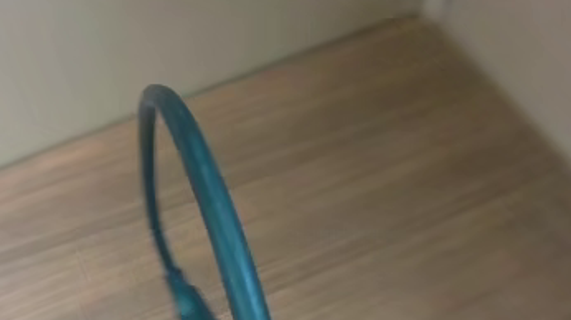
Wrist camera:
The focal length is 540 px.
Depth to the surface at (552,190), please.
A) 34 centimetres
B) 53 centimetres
B
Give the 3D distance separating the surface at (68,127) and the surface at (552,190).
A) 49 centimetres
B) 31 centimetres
A
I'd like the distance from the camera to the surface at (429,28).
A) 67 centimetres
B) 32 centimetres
A
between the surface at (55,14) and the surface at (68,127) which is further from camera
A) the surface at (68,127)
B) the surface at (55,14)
A
